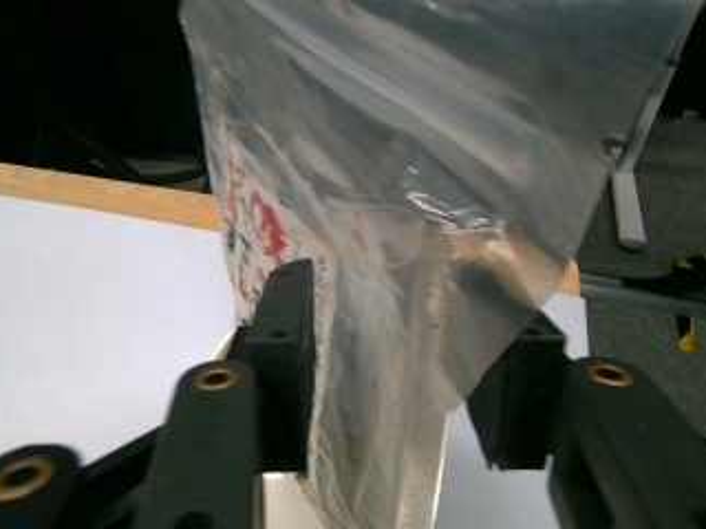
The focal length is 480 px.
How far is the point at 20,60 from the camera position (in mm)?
1248

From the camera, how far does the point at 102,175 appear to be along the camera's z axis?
1559 mm

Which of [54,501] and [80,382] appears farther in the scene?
[80,382]

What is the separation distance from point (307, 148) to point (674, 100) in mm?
2202

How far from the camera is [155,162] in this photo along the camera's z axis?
67.44 inches

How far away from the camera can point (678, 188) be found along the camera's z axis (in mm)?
1607

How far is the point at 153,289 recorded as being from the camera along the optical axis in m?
0.40

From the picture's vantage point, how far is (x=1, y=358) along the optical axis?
1.168 feet

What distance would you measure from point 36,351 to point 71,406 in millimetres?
67

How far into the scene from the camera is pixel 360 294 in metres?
0.11

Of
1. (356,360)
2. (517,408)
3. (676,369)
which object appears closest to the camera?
(517,408)

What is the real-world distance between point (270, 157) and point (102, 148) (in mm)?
1610

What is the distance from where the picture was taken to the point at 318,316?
138mm

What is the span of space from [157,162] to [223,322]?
1.52 m

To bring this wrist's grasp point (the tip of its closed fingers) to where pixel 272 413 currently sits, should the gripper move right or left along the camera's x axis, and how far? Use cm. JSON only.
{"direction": "left", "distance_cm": 1.9}

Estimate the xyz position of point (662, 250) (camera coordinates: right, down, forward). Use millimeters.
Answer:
(893, -41, 1397)

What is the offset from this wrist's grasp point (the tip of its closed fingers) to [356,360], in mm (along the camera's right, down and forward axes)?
(-5, 19, 14)

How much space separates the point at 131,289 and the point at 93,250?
75mm

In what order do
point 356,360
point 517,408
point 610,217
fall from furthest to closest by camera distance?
point 610,217
point 356,360
point 517,408

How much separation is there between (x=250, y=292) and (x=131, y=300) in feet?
0.79

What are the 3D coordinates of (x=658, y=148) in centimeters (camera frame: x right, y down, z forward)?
(112.7, -42.8, 178.7)

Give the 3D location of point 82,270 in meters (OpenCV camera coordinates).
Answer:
(-0.243, 0.005, 0.424)

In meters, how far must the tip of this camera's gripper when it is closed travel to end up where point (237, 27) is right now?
0.08

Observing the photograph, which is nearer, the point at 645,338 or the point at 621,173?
the point at 645,338

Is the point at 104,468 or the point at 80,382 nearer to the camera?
the point at 104,468

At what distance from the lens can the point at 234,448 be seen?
0.06m

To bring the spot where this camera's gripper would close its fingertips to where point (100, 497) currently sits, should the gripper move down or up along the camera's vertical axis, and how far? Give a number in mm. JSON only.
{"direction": "down", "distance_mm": 23}
